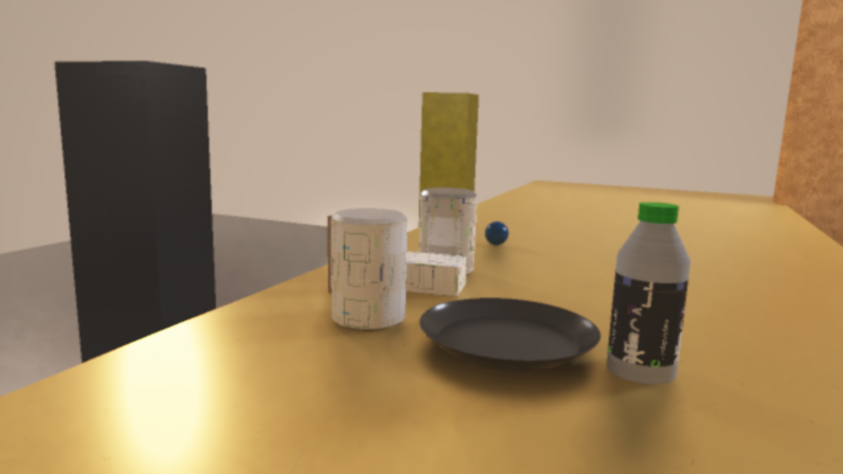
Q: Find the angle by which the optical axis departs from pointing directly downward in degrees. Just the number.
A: 78
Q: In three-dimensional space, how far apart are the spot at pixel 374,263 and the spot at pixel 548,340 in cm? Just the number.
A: 18
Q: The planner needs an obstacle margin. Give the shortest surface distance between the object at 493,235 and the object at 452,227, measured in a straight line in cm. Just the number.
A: 15
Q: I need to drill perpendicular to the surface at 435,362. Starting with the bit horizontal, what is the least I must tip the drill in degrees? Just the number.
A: 90
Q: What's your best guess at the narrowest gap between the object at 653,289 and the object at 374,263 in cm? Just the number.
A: 20
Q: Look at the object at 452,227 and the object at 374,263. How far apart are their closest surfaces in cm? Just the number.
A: 14
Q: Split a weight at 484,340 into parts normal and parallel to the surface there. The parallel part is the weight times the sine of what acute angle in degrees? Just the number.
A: 0
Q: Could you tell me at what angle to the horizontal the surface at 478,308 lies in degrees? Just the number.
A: 40
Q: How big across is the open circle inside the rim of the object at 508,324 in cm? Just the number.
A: 16
